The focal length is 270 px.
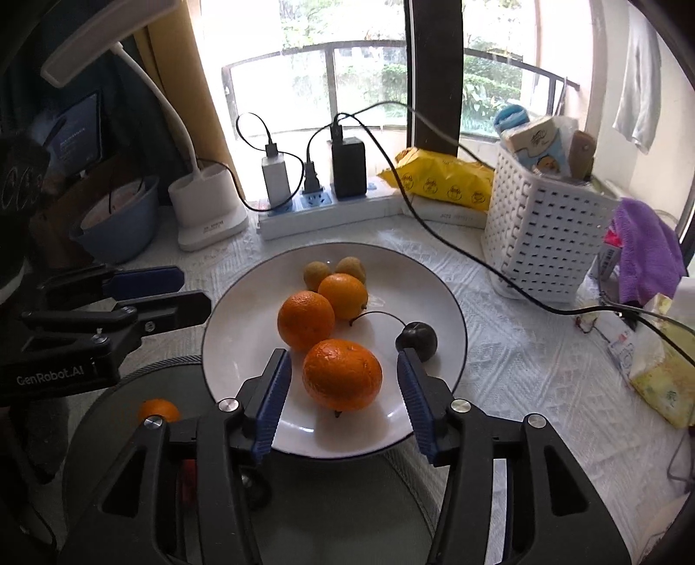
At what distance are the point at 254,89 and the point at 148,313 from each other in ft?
6.108

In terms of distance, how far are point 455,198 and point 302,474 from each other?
11.58 inches

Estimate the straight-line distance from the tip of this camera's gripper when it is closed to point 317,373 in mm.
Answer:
17

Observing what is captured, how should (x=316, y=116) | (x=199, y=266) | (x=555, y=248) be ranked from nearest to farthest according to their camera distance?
(x=555, y=248) < (x=199, y=266) < (x=316, y=116)

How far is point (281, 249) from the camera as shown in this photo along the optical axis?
0.285 m

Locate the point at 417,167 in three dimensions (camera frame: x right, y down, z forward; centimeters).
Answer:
(8.3, -13.0, 27.3)

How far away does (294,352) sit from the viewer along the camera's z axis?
18.0 centimetres

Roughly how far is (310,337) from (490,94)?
194.2cm

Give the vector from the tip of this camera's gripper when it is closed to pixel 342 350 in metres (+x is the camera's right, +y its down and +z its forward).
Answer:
(-0.001, -0.003, 0.005)

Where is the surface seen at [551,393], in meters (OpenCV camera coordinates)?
(0.150, 0.079, 0.137)

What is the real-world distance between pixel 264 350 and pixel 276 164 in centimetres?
19.7

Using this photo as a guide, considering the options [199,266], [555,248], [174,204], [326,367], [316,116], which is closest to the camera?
[326,367]

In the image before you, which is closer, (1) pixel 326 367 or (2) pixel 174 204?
(1) pixel 326 367

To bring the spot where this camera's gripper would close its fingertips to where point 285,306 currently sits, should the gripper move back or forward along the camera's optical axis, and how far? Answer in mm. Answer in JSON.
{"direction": "forward", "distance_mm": 38}

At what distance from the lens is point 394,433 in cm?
11.7

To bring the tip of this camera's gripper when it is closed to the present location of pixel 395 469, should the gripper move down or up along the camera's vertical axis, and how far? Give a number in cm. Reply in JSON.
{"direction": "down", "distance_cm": 6.9}

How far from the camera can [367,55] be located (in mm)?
1217

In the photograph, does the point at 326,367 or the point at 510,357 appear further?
the point at 510,357

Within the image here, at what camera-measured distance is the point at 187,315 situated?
12.2cm

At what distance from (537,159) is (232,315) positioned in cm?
25.9

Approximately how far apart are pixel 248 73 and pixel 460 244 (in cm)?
180.7

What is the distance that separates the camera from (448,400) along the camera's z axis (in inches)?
3.11

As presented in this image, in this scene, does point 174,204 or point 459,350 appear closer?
point 459,350

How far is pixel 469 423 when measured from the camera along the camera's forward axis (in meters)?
0.066

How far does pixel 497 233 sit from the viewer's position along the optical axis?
0.212 metres

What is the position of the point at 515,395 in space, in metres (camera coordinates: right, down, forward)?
(0.119, 0.077, 0.145)

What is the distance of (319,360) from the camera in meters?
0.133
